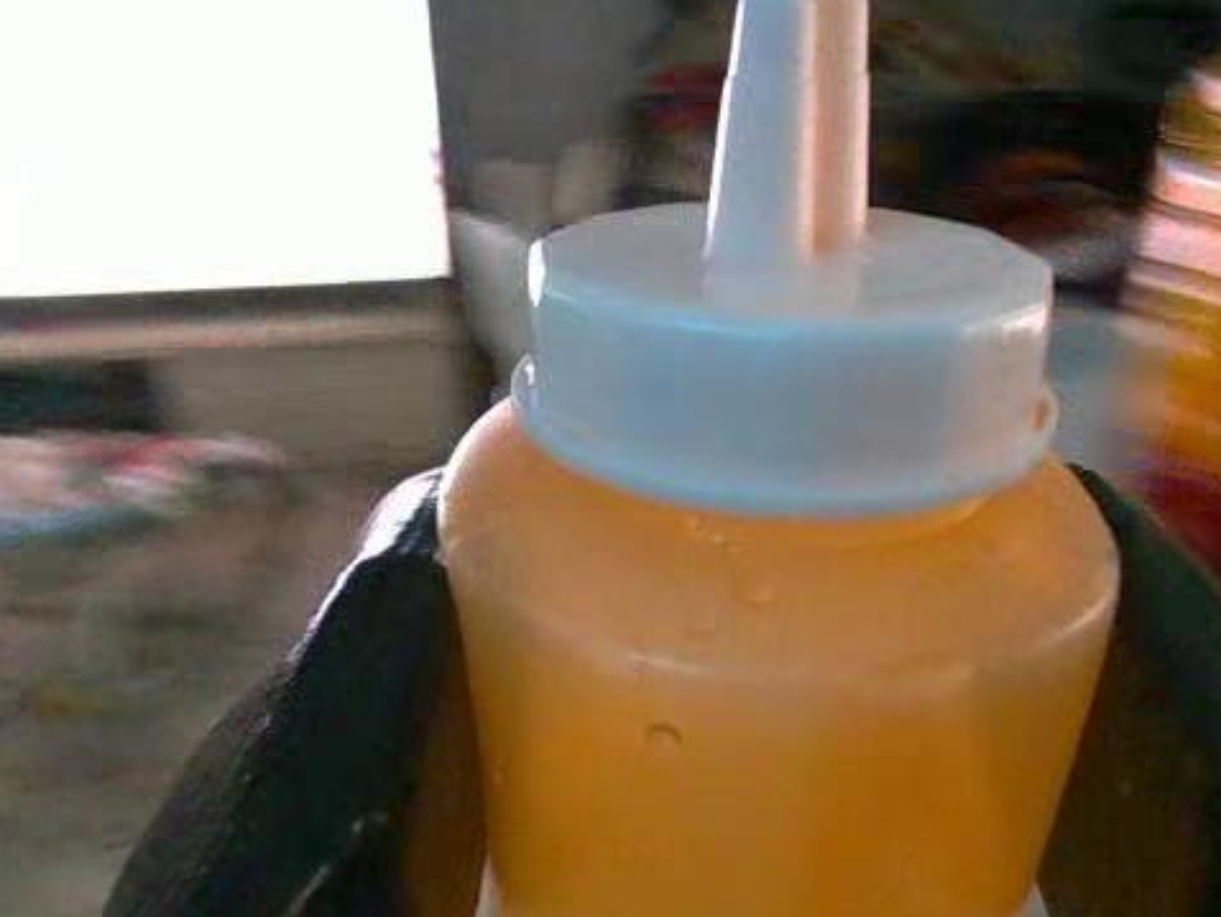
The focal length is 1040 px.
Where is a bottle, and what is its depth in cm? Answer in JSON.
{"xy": [785, 578], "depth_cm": 6.2}
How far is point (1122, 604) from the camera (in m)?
0.072
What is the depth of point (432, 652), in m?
0.070
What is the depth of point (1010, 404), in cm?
6.3
